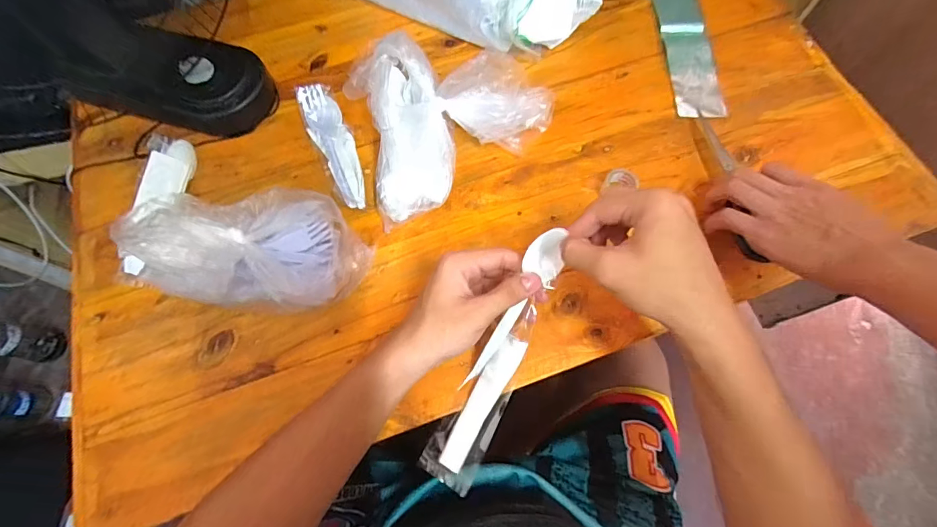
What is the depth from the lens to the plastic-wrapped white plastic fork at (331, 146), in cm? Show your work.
Edge pixels: (305, 84), (364, 208)
Real size across the line of sight ≈ 15.0 cm
Size in pixels = √((364 - 305)² + (208 - 84)²) = 137 px
Focal length ≈ 430 px
Depth = focal length · real size / size in pixels = 430 · 15.0 / 137 = 47.1 cm
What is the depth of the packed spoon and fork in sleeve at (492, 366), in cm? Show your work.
Edge pixels: (566, 228), (441, 481)
Real size across the line of sight ≈ 24.1 cm
Size in pixels = √((566 - 441)² + (481 - 228)²) = 282 px
Depth = focal length · real size / size in pixels = 430 · 24.1 / 282 = 36.7 cm
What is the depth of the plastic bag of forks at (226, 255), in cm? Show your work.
Edge pixels: (117, 250), (370, 250)
Real size across the line of sight ≈ 23.0 cm
Size in pixels = 370 - 117 = 253 px
Depth = focal length · real size / size in pixels = 430 · 23.0 / 253 = 39.1 cm
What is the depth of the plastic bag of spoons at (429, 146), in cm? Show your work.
Edge pixels: (380, 211), (546, 89)
Real size across the line of sight ≈ 21.0 cm
Size in pixels = √((546 - 380)² + (211 - 89)²) = 206 px
Depth = focal length · real size / size in pixels = 430 · 21.0 / 206 = 43.8 cm
